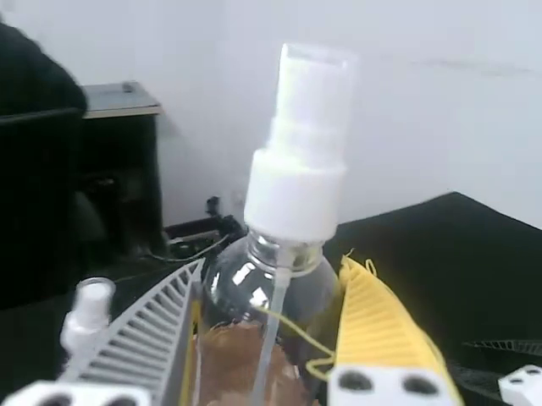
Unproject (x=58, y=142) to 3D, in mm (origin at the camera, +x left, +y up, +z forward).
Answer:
(281, 76, 534)

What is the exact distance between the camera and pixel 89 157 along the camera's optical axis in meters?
1.551

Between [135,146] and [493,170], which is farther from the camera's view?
[135,146]

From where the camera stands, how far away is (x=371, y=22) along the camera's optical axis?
760mm

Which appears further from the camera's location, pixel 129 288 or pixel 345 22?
pixel 345 22

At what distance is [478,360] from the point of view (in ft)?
1.249

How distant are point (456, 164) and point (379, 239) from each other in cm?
21.4

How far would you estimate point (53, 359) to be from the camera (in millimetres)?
367

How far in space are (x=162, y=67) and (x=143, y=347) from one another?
1656mm

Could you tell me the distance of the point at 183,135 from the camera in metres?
1.628

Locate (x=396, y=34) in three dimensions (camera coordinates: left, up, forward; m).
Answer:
(-0.250, 0.303, 0.716)

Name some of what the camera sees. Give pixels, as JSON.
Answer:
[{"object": "clear capped bottle", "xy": [240, 326]}]

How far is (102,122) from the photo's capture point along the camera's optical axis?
150.7 centimetres

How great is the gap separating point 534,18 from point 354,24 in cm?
35.1

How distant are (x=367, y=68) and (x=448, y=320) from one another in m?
0.545

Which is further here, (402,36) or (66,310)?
(402,36)

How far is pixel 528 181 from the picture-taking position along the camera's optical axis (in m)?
0.575

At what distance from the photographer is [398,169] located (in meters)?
0.787
